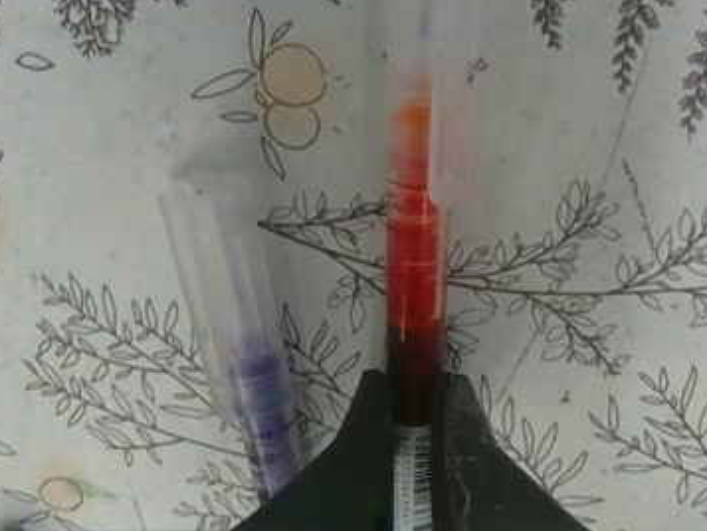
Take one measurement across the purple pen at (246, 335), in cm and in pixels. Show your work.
Actual span ≈ 1.5 cm
Edge pixels: (199, 348), (277, 328)
Span in the image = √((277 − 199)² + (348 − 328)²) = 81 px
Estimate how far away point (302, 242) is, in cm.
14.3
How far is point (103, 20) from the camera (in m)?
0.131
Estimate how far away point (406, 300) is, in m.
0.138
